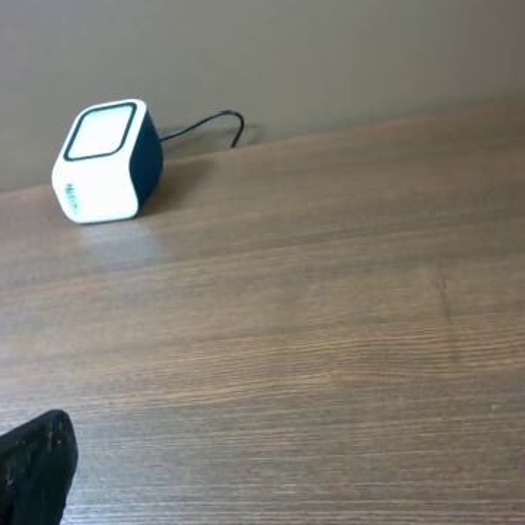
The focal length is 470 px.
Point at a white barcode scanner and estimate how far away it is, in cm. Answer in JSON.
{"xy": [108, 165], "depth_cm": 46.7}
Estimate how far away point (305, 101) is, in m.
0.572
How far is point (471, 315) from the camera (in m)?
0.296
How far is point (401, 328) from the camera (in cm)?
29.9
